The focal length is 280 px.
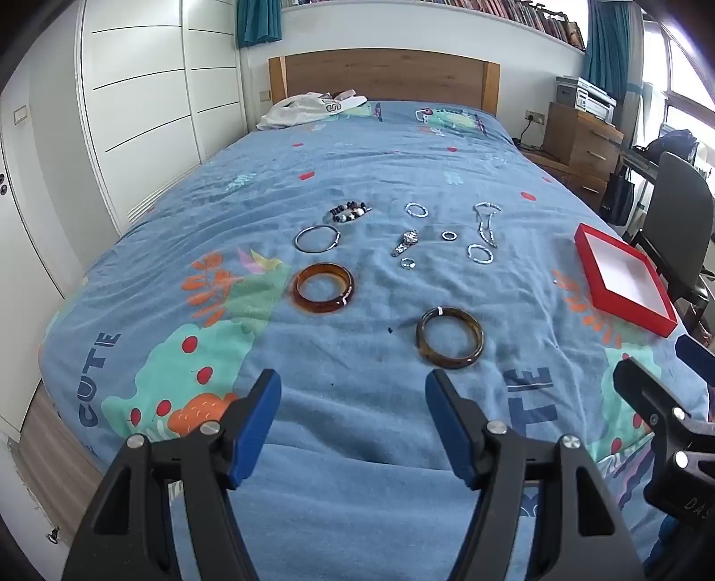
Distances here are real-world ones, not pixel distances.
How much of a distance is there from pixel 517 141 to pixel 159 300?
2122 millimetres

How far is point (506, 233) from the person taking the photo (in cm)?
40.4

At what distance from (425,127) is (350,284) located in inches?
46.62

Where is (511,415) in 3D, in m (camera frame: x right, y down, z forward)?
(0.148, 0.108, 0.211)

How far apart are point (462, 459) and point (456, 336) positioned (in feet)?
0.719

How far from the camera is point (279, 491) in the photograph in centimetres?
16.7

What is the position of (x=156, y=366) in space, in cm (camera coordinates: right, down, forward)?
(-23.3, 7.7, 25.7)

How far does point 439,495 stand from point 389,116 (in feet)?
4.961

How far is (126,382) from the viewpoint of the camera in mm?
238

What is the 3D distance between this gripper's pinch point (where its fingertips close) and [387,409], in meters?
0.115

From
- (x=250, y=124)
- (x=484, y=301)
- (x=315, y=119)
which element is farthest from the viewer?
(x=250, y=124)

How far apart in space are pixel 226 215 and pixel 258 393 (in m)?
0.473

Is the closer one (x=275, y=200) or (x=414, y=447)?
(x=414, y=447)

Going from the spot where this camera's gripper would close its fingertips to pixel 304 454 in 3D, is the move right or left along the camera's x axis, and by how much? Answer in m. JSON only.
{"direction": "left", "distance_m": 0.039}

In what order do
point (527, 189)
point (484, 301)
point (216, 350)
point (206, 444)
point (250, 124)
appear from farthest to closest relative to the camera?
point (250, 124), point (527, 189), point (484, 301), point (216, 350), point (206, 444)

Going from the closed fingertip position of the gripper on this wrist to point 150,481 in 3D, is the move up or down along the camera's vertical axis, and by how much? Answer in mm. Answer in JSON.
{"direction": "down", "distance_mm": 18}

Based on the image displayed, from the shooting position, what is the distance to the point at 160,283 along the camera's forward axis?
35.6 cm

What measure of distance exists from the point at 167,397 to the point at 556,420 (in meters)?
0.399

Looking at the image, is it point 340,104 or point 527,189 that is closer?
point 527,189

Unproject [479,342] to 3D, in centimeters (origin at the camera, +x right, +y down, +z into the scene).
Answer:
(13.2, 4.3, 26.5)

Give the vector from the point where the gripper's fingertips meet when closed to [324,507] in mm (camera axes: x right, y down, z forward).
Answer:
(-21, 117, 29)

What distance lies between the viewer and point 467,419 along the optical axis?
0.257ft

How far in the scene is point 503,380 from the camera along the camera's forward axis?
235mm

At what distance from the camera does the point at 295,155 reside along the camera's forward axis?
2.399 feet

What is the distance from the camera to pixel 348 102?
1212 mm

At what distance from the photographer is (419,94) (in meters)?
1.378

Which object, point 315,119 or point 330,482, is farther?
point 315,119
